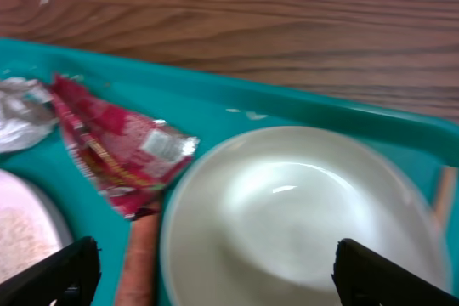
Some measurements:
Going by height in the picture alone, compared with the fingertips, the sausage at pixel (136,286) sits lower.
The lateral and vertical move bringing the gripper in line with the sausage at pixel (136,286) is 5 centimeters to the left and 8 centimeters down.
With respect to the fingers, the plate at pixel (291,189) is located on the right.
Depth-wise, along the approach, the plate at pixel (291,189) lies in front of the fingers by 7 centimeters.
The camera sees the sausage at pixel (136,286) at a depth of 17 centimeters.
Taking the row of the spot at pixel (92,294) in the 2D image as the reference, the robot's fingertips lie above it.
